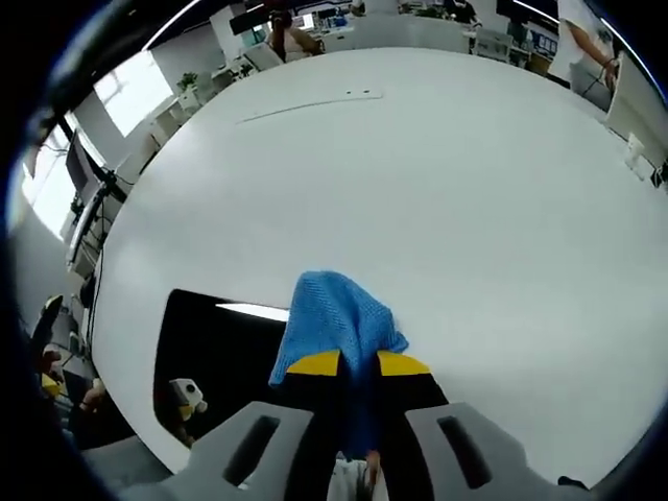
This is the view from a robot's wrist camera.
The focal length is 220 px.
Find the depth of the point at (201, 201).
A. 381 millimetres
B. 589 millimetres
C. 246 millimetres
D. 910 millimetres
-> C.
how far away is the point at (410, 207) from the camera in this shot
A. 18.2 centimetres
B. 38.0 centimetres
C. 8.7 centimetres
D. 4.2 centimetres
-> A.
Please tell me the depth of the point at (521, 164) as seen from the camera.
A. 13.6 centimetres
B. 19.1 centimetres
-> B.
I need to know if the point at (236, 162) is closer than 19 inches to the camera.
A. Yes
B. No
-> A.
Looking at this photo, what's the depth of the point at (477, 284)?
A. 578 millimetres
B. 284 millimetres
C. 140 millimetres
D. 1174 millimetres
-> C.
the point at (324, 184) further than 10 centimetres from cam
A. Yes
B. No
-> A.
